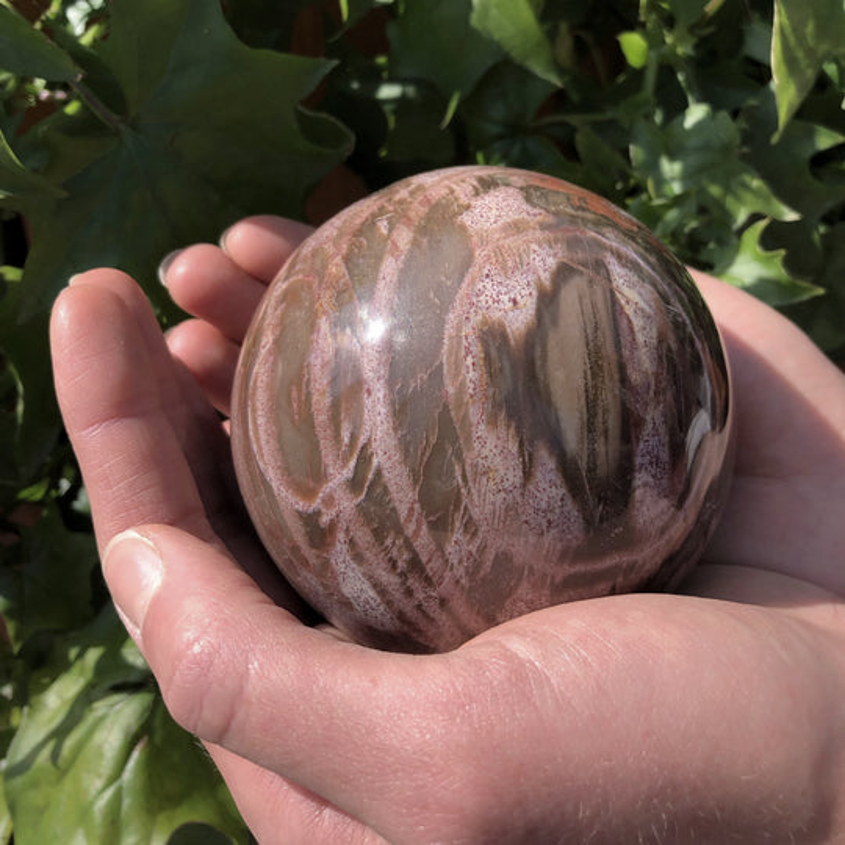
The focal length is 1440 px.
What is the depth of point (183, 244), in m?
0.327
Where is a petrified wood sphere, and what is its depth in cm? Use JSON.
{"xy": [481, 407], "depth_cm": 23.7}
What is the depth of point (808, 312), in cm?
35.4
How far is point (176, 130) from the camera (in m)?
0.308
